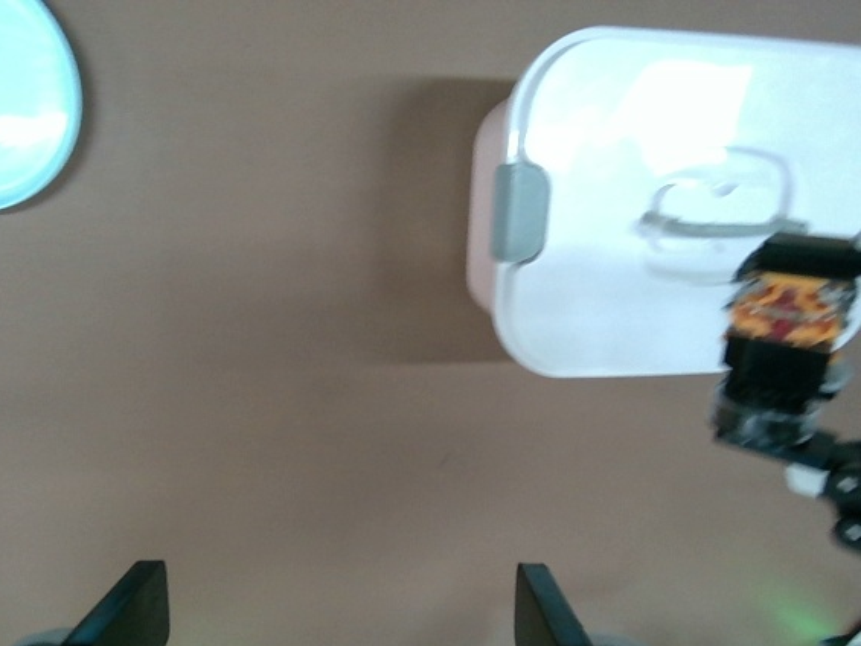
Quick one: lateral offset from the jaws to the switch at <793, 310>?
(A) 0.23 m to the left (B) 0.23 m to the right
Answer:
B
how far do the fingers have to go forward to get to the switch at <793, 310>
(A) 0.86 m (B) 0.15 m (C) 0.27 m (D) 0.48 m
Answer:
B
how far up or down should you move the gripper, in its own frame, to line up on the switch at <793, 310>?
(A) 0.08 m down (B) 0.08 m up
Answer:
B
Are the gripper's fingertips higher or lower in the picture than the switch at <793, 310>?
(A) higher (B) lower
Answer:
B
